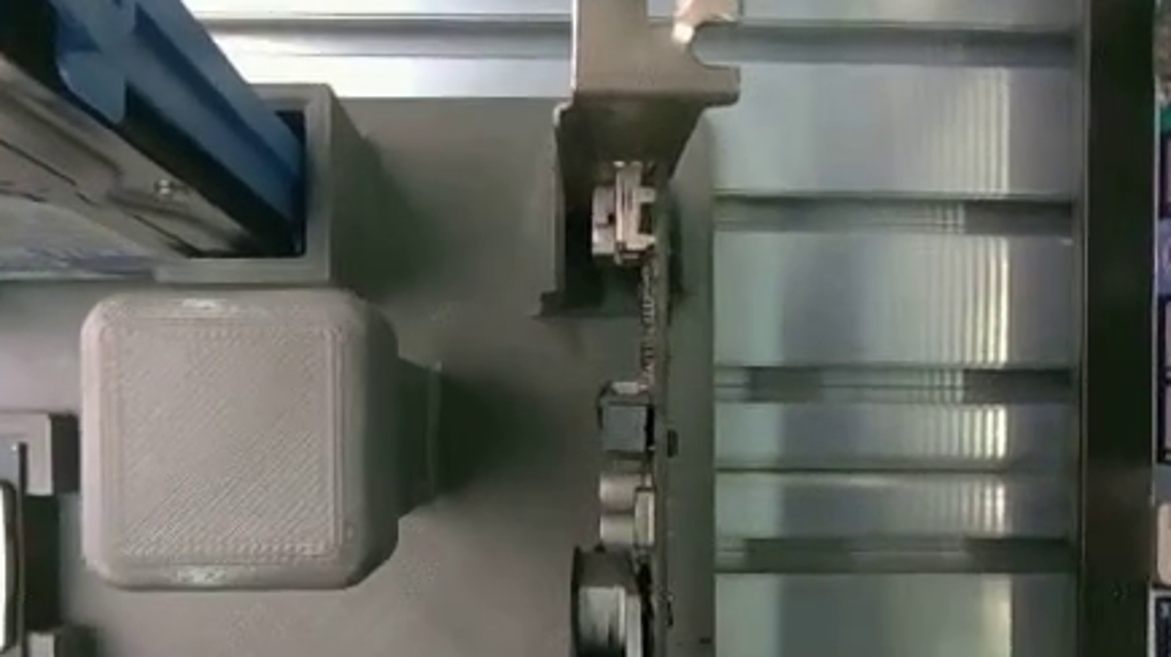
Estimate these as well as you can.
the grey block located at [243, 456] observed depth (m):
0.099
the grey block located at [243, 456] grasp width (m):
0.029
